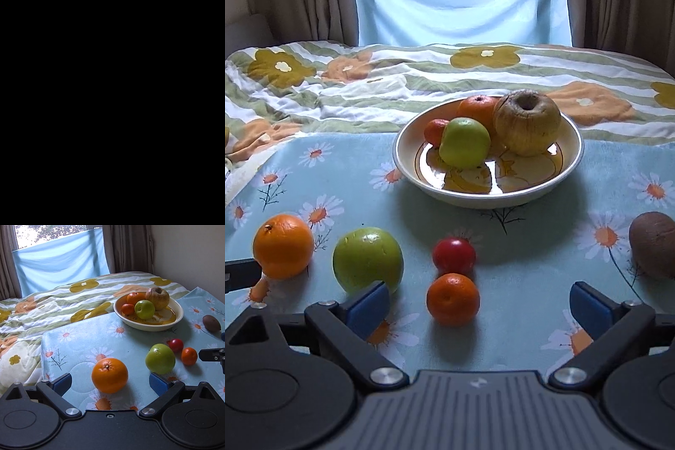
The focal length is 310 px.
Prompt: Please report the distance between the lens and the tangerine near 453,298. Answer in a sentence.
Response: Its depth is about 201 mm.

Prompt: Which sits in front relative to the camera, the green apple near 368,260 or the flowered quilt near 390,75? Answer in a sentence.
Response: It looks like the green apple is nearer.

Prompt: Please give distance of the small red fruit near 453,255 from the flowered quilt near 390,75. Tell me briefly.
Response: Around 999 mm, point to point.

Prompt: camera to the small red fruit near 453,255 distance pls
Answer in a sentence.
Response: The depth is 232 mm.

